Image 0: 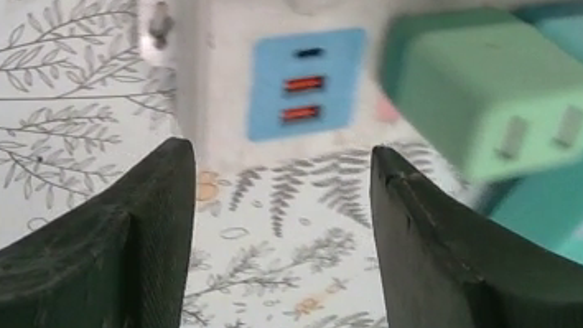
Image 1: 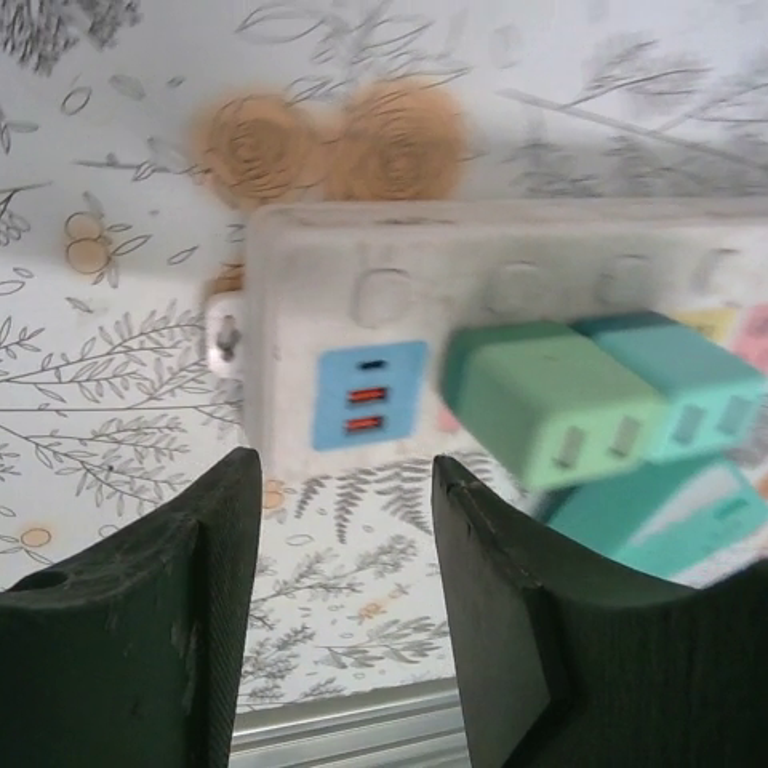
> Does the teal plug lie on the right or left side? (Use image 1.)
right
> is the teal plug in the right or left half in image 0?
right
